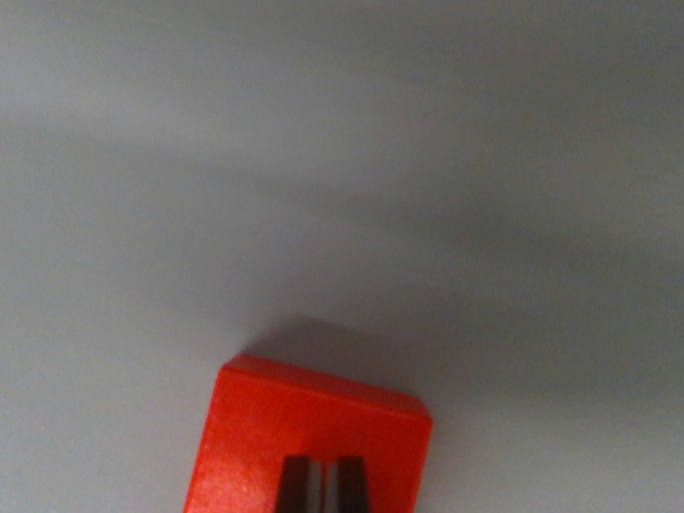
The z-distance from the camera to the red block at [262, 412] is 15 cm.
